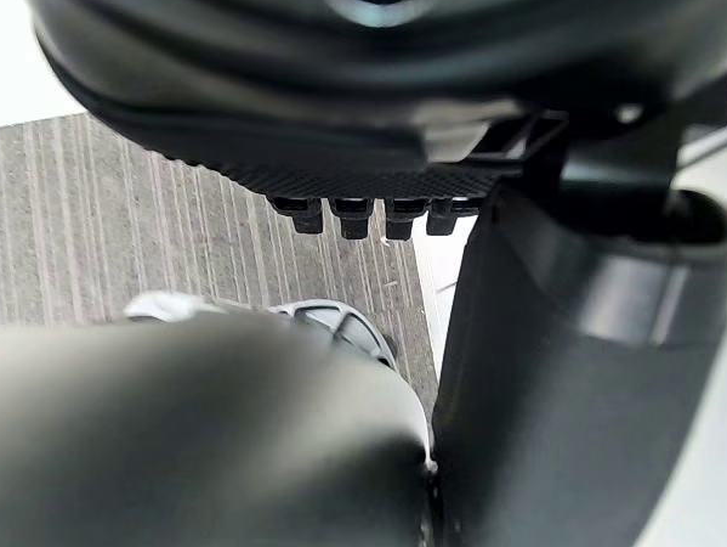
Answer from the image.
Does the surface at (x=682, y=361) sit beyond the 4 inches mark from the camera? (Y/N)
N
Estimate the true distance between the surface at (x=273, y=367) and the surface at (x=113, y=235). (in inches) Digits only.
27
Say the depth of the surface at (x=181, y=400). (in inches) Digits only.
3
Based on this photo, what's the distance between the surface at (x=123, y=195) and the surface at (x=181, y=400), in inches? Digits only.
28
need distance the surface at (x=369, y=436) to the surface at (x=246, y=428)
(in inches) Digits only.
1
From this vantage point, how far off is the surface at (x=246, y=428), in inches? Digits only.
3
